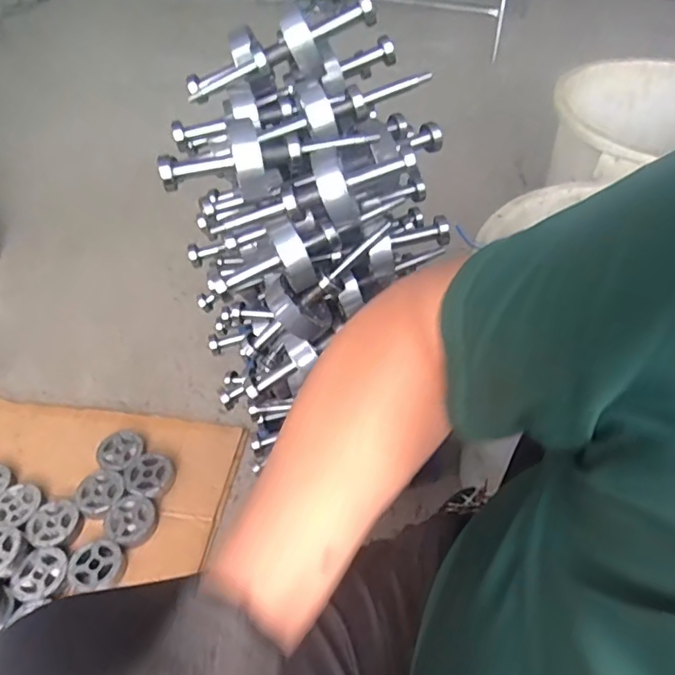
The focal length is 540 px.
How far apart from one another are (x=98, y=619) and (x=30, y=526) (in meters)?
0.648

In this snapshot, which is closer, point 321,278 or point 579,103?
point 321,278

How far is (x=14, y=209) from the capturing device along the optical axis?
1783 millimetres

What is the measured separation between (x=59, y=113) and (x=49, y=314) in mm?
1378

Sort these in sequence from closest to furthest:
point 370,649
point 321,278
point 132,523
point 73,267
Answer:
1. point 370,649
2. point 321,278
3. point 132,523
4. point 73,267

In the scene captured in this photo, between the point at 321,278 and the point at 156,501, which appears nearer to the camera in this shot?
the point at 321,278

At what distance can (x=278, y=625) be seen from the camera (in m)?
0.270

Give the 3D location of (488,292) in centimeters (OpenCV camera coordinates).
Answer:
(7.9, -2.3, 27.9)

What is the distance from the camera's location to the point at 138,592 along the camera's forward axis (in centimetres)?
40.6

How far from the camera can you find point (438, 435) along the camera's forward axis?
1.082 ft

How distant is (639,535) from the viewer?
0.182 metres

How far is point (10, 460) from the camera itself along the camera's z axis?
1.042 m

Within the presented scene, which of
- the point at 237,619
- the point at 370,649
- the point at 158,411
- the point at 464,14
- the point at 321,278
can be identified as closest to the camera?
the point at 237,619

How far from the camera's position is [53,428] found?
42.71 inches

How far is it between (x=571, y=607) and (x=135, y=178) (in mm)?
1794

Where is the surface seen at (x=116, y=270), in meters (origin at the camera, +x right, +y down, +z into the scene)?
(-0.564, -0.173, 1.418)

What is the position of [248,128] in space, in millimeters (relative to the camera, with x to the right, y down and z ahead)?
(-84, -199, 519)

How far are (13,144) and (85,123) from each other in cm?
27.0

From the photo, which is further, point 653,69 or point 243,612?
point 653,69

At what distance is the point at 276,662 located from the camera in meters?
0.269

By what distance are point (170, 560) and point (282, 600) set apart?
69.9cm

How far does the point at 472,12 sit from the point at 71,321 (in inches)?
86.97

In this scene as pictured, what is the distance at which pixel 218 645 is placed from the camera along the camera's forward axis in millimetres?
250
